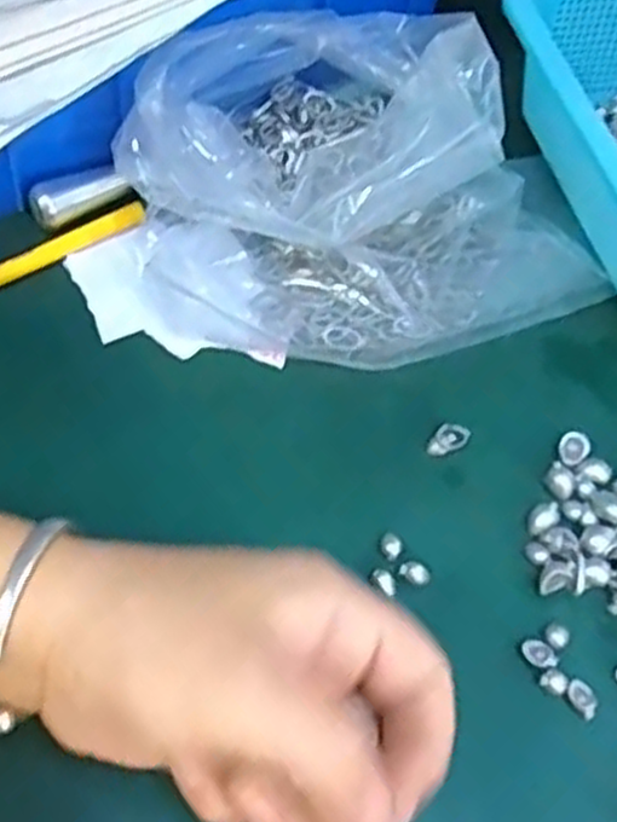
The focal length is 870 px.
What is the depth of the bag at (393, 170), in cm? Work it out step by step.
Edge pixels: (142, 283), (609, 283)
Real span: about 19.8 cm
Span in the image = 609 - 142 = 467 px
Depth = focal length * real span / span in the image = 870 * 19.8 / 467 = 36.9 cm
